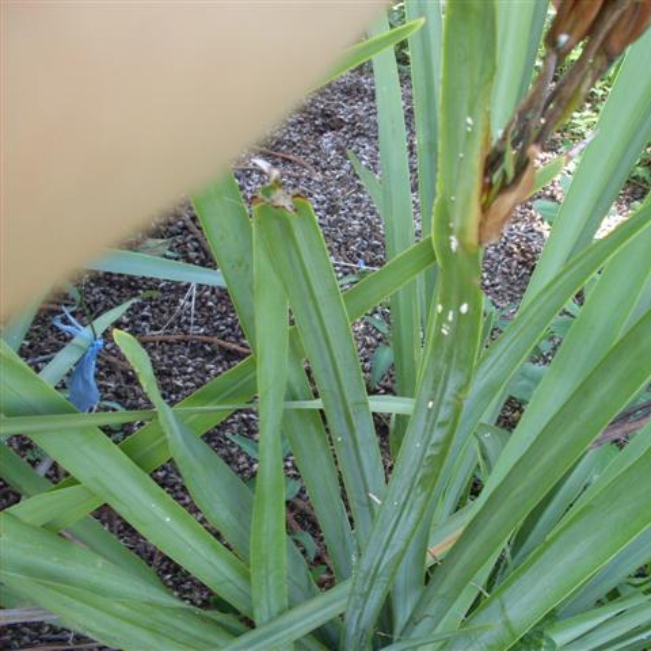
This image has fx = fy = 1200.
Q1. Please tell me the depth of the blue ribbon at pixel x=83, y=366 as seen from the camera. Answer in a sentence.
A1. It's roughly 101.4 cm from the lens.

